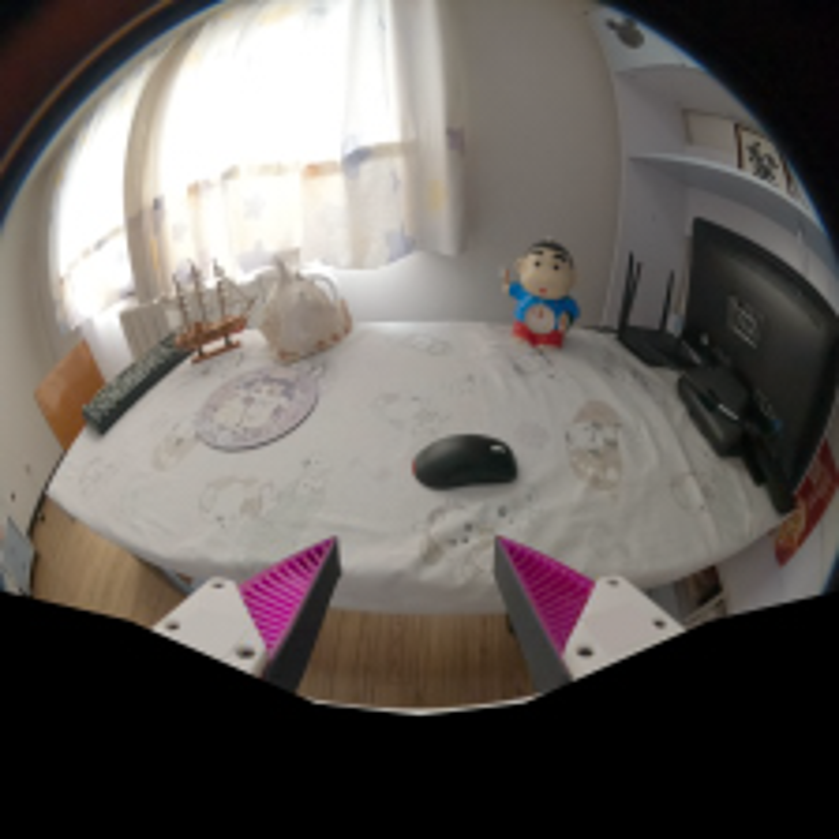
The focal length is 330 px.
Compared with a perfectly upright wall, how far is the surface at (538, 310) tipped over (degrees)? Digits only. 1
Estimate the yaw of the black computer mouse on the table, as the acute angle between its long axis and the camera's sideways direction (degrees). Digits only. 0
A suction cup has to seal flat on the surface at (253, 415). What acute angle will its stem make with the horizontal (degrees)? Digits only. 88
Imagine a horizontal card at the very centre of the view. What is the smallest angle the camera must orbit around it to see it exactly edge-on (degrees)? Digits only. 41
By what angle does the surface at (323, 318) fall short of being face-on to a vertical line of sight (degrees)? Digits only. 85
